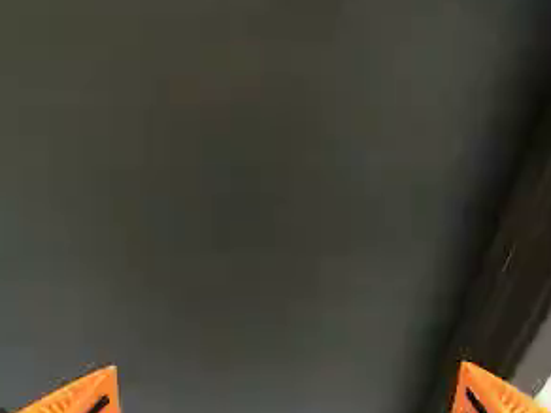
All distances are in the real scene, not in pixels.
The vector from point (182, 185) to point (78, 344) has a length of 8.8 in.
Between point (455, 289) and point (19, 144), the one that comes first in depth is point (19, 144).
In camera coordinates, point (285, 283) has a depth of 16.7 in.
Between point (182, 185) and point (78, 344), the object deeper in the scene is point (78, 344).
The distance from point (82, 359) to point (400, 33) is 16.9 in.
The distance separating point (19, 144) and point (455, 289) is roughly 15.8 in.
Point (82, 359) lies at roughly 18.4 in from the camera.
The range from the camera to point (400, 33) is 12.5 in.
